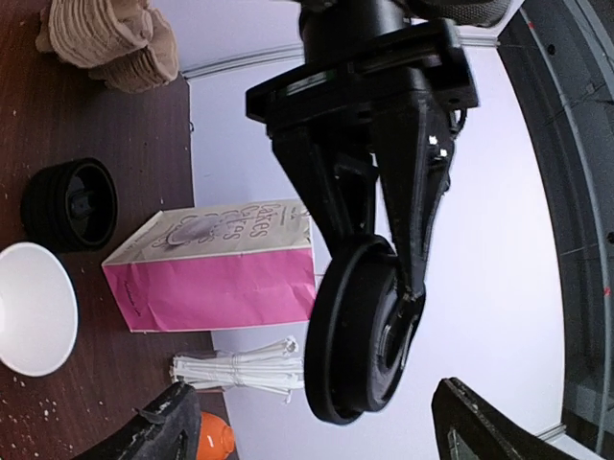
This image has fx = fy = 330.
The camera depth at the point at (529, 189) is 76 cm.
Going straight from the point at (235, 370) to the point at (323, 233) covers 43 cm.
The depth of the point at (323, 233) is 14 cm.
